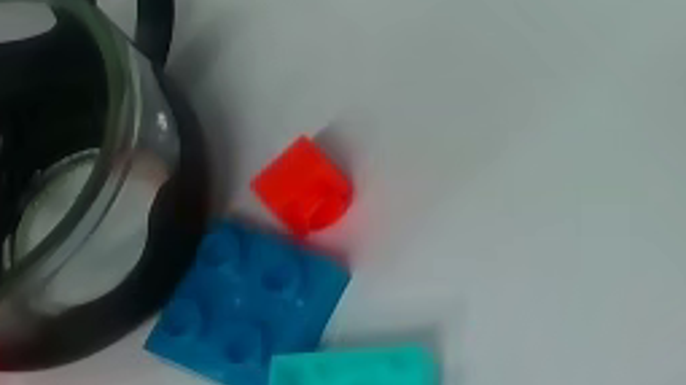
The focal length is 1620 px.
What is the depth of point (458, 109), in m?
0.34
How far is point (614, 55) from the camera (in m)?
0.34
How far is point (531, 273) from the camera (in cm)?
32.2
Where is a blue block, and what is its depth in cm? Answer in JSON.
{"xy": [256, 297], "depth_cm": 33.0}
